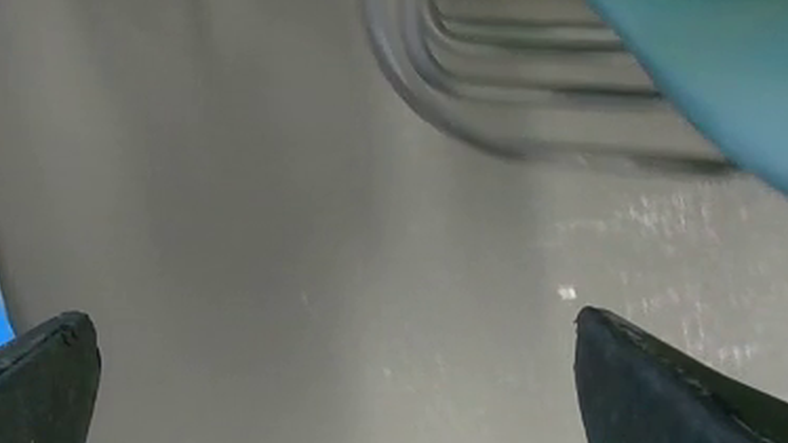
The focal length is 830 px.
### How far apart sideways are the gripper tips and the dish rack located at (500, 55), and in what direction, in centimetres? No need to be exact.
4 cm to the right, roughly.

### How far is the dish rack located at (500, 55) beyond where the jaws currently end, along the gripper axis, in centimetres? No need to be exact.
8 cm from the fingertips.

